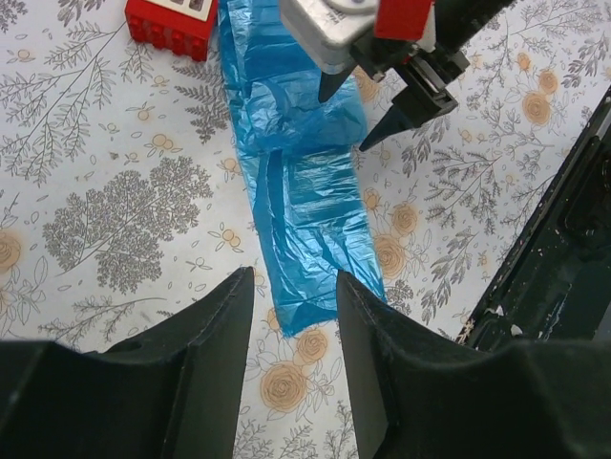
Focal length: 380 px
Input: In this image, which is closer: point (319, 423) or point (216, 343)?
Output: Point (216, 343), it seems.
Input: What depth does the camera see point (30, 326) at (centimetres)?
Output: About 26.8 centimeters.
Input: What's the camera's distance to point (422, 313) (centimetres)?
Output: Somewhere near 35.5 centimeters.
Input: Say which is nearer to the lens: point (192, 405) or point (333, 173).
Output: Point (192, 405).
Input: Work out how far point (279, 193) is from the camera's viewpoint. Give it in centimetres.
Output: 32.7 centimeters or so.
Input: I'd like to know the distance between point (216, 343) and point (279, 193). Give it in centimetres.
Output: Around 25.2 centimeters, point to point.
